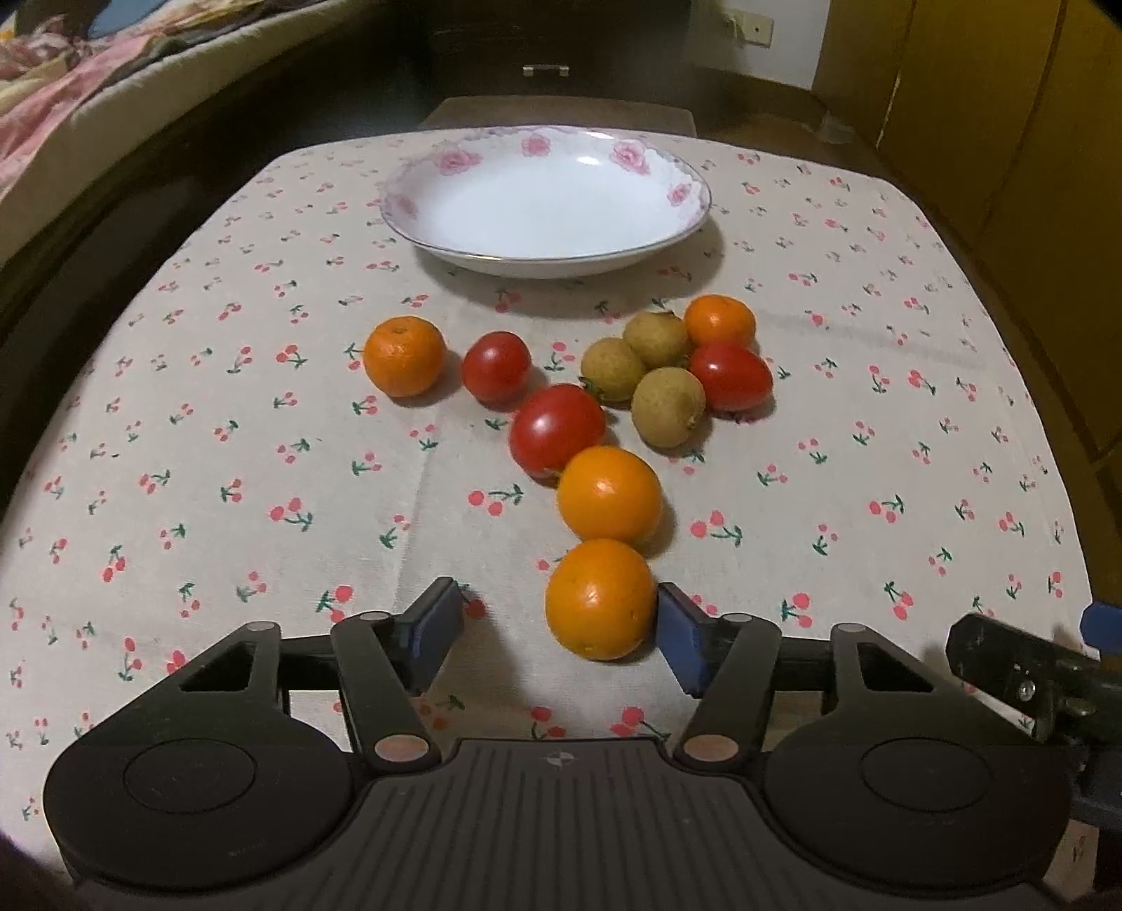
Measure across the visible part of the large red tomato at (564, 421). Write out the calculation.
True size ≈ 3.6 cm
Edge pixels: (514, 460), (594, 398)
Size in the image = √((594 − 514)² + (460 − 398)²) = 101 px
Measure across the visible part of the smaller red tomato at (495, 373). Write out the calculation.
True size ≈ 2.9 cm
Edge pixels: (473, 396), (525, 344)
Size in the image = √((525 − 473)² + (396 − 344)²) = 74 px
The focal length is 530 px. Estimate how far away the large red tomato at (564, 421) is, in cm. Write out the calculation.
Distance = focal length × true size / size in the image = 530 × 3.6 / 101 = 18.9 cm
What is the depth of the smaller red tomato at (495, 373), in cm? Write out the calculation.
Distance = focal length × true size / size in the image = 530 × 2.9 / 74 = 20.8 cm
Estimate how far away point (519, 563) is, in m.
0.179
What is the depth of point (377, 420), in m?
0.211
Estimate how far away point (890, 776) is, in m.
0.048
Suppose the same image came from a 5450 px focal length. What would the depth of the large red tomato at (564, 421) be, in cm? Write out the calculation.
Distance = focal length × true size / size in the image = 5450 × 3.6 / 101 = 194.3 cm
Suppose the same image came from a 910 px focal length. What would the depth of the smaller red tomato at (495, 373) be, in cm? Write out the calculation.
Distance = focal length × true size / size in the image = 910 × 2.9 / 74 = 35.7 cm
